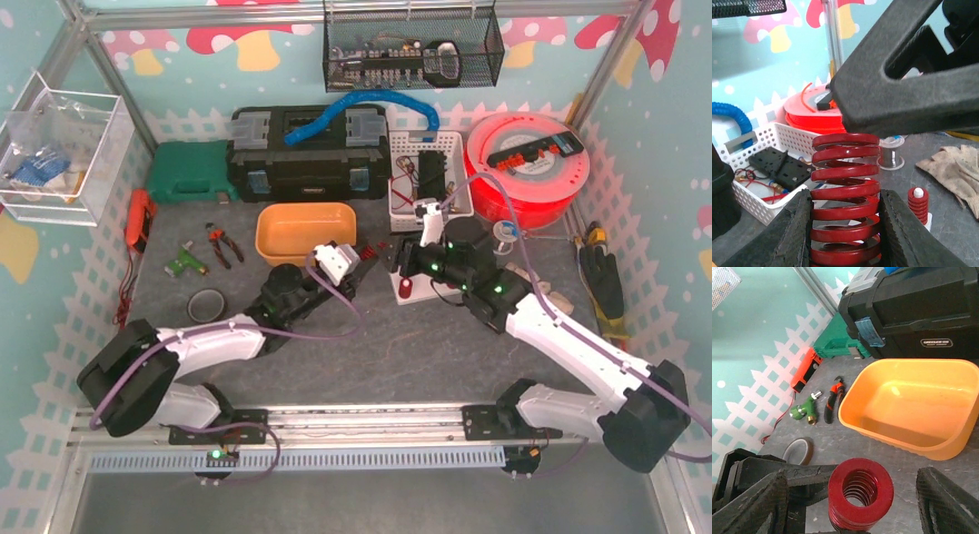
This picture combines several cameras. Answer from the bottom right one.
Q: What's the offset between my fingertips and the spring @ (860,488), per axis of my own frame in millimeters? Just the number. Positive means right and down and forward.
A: +7, +9, +4
